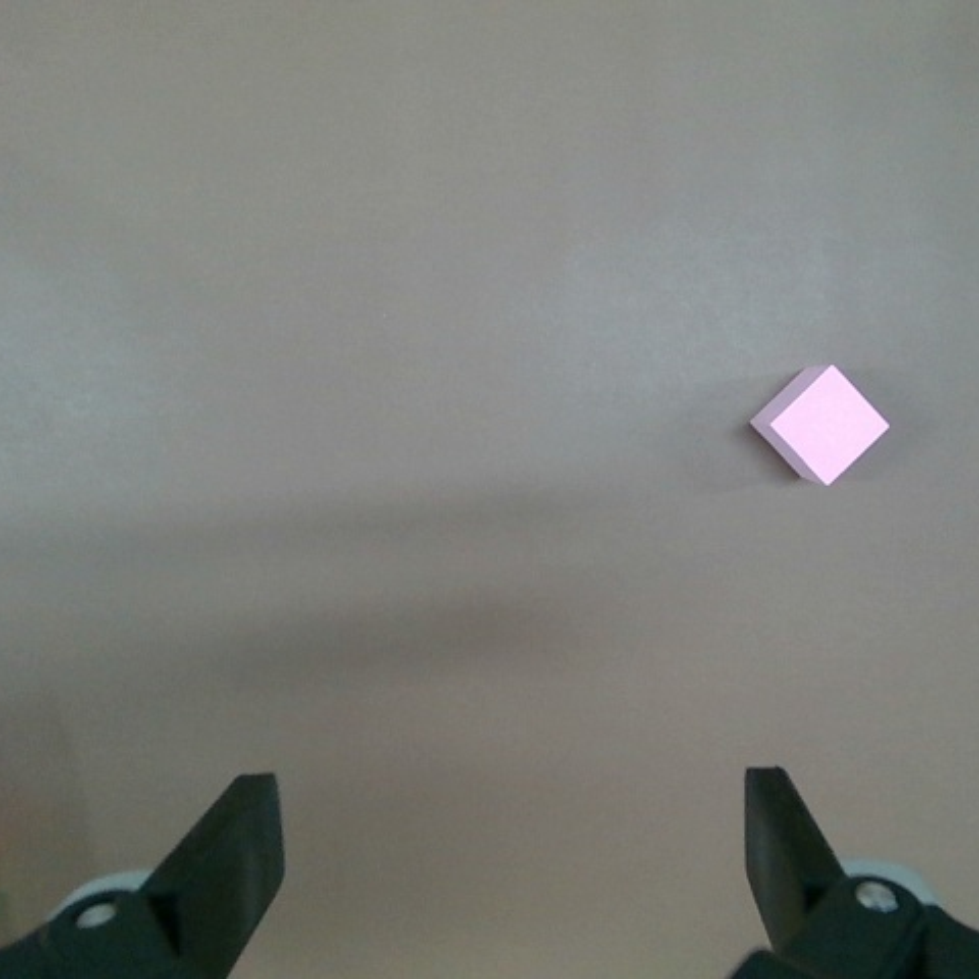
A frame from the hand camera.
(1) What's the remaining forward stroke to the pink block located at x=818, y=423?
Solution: 38.3 centimeters more.
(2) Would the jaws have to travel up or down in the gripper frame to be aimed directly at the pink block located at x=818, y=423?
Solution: Shift up.
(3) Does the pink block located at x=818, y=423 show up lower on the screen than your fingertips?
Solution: No.
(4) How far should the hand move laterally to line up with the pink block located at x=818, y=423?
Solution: It comes to 18.6 centimeters right.
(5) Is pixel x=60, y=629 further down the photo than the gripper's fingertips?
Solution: No.
